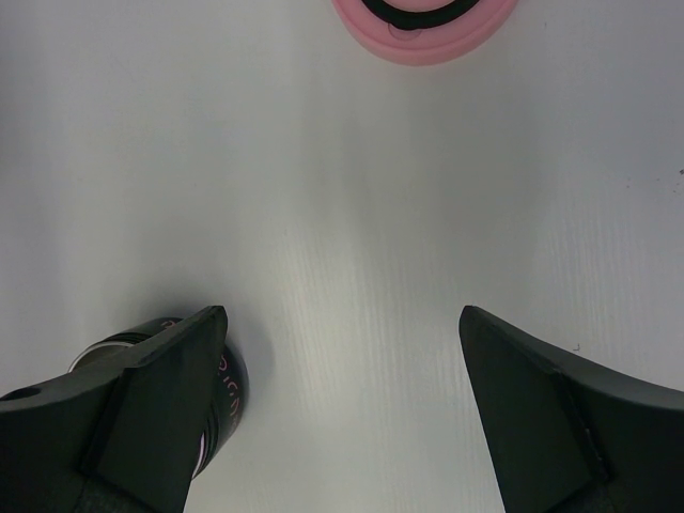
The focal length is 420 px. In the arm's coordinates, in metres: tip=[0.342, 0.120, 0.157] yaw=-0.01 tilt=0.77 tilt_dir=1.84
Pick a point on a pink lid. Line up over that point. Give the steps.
Pink lid: at (419, 47)
Where the gripper would land: (399, 261)
Offset right in the picture ≈ 0.014 m
Offset up in the picture ≈ 0.131 m
Picture right, in the arm's axes = (cos(yaw), sin(yaw)) = (cos(-0.01), sin(-0.01)) = (1.000, -0.010)
Picture up, in the arm's axes = (-sin(yaw), cos(yaw)) = (0.010, 1.000)
Move = offset right × picture right + offset up × picture up = 0.014 × (1.000, -0.010) + 0.131 × (0.010, 1.000) = (0.015, 0.131) m
Goal = tip + move = (0.342, 0.120) + (0.015, 0.131) = (0.357, 0.251) m
Length of the move = √(0.015² + 0.131²) = 0.132 m
Lined up before the move (within 0.02 m)? 0.132 ≥ 0.02, so no
